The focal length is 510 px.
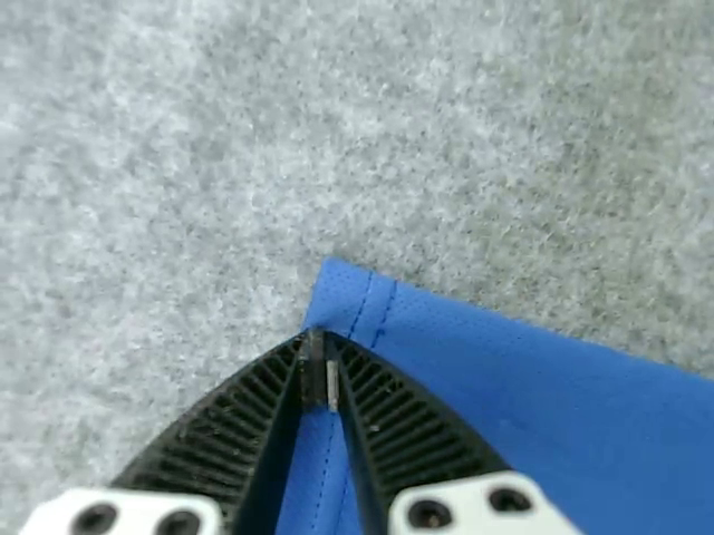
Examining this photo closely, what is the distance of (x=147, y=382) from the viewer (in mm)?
148

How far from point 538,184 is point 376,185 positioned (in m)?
0.045

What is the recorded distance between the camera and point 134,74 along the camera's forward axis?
138 millimetres

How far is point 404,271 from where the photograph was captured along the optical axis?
0.145 metres

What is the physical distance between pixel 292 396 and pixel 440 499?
46 mm

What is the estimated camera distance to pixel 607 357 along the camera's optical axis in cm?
14.5

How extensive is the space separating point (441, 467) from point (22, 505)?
0.137 meters

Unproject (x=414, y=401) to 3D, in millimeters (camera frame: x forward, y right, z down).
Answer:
(99, 14, 27)

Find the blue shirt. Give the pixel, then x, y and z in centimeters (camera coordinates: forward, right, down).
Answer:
(502, 402), at (14.3, 4.5, 3.9)

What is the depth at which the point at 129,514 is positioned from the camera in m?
0.073

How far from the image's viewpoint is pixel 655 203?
14.2 centimetres

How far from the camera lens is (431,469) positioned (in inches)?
3.36

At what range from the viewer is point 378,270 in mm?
145

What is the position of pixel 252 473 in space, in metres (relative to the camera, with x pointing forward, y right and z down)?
(0.085, -0.015, 0.035)

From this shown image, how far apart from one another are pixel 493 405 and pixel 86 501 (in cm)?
10.5
